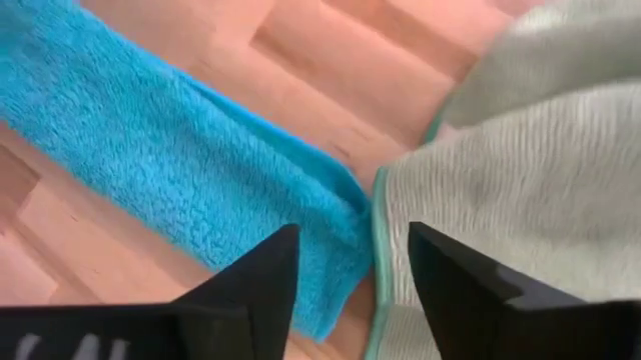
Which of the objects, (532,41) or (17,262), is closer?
(532,41)

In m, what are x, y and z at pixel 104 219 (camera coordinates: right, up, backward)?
(-0.131, -0.022, -0.190)

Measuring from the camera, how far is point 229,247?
0.577 ft

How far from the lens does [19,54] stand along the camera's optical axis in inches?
7.79

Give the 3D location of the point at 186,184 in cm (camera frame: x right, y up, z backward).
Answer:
(-7.8, -0.2, -18.1)

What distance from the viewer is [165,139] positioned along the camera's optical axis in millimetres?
185

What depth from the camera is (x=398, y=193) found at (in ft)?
0.425

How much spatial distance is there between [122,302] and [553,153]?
0.737 feet

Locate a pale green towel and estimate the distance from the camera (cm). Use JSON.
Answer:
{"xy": [521, 150], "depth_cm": 11.5}

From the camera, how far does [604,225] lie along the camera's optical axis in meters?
0.118

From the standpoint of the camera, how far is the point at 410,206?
0.421 ft

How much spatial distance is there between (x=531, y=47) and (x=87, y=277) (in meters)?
0.256

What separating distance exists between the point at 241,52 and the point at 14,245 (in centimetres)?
18.2

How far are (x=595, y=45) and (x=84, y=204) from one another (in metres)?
0.262

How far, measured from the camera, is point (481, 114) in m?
0.137

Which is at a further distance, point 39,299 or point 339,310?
point 39,299

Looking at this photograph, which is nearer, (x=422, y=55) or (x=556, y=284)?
(x=556, y=284)

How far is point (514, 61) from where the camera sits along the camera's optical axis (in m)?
0.133
